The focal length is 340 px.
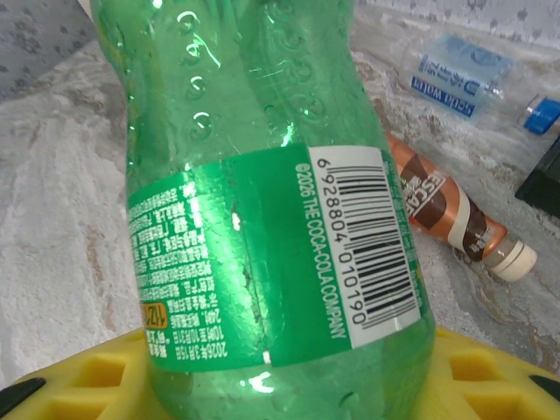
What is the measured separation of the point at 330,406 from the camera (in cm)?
5.6

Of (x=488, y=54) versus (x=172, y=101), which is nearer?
(x=172, y=101)

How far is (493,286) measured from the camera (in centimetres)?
28.0

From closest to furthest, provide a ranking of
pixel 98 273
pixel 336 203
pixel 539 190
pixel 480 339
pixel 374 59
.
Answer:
1. pixel 336 203
2. pixel 480 339
3. pixel 539 190
4. pixel 98 273
5. pixel 374 59

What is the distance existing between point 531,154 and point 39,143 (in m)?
0.582

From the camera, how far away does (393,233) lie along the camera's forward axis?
69mm

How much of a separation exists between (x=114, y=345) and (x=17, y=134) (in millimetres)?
521

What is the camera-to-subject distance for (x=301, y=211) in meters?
0.060

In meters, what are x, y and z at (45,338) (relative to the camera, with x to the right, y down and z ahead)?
(-0.214, 0.116, 0.307)

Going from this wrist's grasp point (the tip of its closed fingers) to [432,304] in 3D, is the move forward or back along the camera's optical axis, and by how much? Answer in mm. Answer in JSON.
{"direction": "forward", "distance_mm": 186}

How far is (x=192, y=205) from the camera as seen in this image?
6.1cm

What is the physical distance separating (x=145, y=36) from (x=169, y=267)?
0.047 metres

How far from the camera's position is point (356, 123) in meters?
0.073

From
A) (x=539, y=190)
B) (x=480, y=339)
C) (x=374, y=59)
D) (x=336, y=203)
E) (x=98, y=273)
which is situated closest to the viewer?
(x=336, y=203)

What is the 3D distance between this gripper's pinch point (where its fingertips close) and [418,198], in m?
0.220

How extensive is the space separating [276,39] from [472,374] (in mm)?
80

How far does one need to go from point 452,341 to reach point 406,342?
0.020 m

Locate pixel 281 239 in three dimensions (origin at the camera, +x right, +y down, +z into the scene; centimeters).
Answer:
(0.0, 0.5, 5.9)

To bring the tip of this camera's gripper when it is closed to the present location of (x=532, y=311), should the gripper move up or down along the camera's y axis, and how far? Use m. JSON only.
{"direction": "down", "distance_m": 0.044}

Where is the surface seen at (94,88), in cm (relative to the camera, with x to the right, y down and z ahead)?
(-27.3, -17.8, 49.6)

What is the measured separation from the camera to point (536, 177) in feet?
0.955

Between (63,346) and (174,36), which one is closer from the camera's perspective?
(174,36)

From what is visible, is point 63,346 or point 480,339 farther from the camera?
point 63,346

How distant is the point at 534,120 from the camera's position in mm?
319

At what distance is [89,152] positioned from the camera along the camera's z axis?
1.398 ft

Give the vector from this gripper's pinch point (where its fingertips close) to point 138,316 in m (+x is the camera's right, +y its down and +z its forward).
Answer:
(-0.130, 0.060, 0.213)

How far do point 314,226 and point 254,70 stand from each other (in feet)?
0.110
